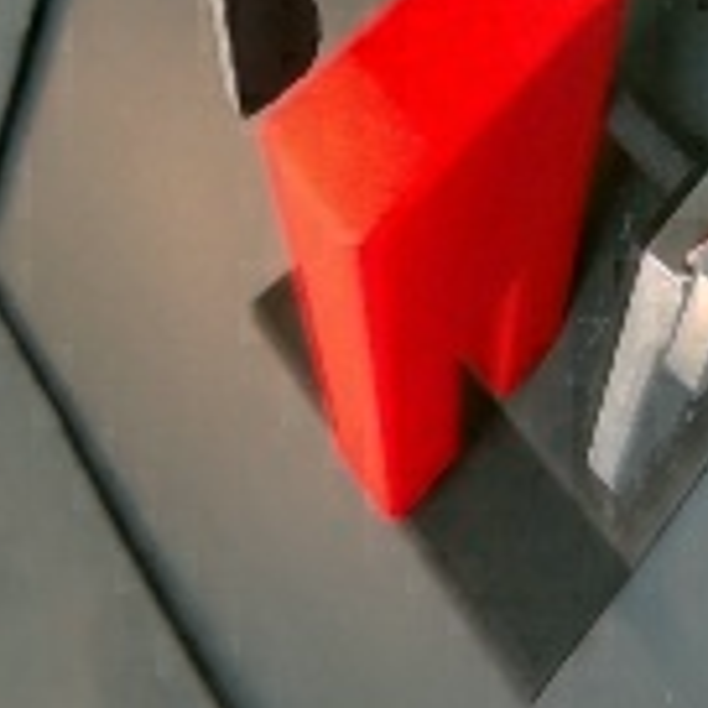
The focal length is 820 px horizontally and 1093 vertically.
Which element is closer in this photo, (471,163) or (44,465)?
(471,163)

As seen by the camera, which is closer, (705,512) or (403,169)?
(403,169)

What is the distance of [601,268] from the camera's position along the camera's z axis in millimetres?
217

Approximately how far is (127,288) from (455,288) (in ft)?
0.70

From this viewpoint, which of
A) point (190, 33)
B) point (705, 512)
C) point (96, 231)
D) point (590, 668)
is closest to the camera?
point (705, 512)

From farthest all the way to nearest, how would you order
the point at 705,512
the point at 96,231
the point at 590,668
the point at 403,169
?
the point at 96,231 → the point at 590,668 → the point at 705,512 → the point at 403,169

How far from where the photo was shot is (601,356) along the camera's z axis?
21.9 centimetres

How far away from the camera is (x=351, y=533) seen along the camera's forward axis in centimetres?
28.1

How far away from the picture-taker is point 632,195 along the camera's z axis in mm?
211

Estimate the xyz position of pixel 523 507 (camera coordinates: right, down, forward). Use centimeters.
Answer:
(4.7, 3.2, 22.5)

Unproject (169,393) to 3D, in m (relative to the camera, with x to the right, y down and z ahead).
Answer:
(-0.073, 0.012, 0.328)

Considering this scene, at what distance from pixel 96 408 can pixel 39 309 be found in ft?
0.16

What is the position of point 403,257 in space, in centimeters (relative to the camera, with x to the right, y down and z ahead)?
(0.8, -1.2, 13.4)

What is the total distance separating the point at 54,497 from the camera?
1.140 ft

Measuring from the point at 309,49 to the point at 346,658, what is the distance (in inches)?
6.78

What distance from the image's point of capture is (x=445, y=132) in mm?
128

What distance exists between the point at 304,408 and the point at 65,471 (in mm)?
125

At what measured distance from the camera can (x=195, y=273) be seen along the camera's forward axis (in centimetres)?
31.5

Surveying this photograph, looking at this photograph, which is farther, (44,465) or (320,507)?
(44,465)

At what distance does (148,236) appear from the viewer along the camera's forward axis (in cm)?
32.9

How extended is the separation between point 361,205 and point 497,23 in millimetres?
34

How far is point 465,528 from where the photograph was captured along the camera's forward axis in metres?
0.22

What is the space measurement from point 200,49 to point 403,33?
0.620ft
